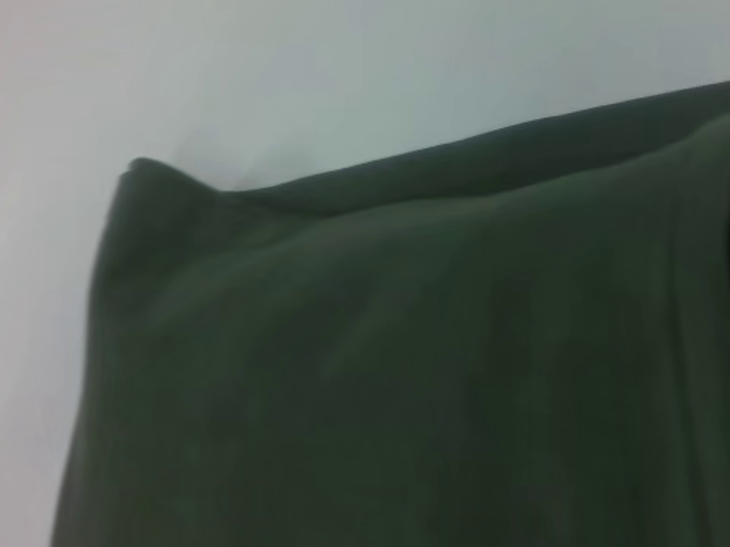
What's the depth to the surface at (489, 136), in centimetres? 30.9 cm
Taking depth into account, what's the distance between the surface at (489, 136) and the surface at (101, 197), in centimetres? 17.9 cm
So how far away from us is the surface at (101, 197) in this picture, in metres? 0.402 m
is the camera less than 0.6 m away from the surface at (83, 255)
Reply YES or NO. YES
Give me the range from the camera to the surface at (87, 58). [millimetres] 453 mm
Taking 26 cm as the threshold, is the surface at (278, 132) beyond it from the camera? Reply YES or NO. YES
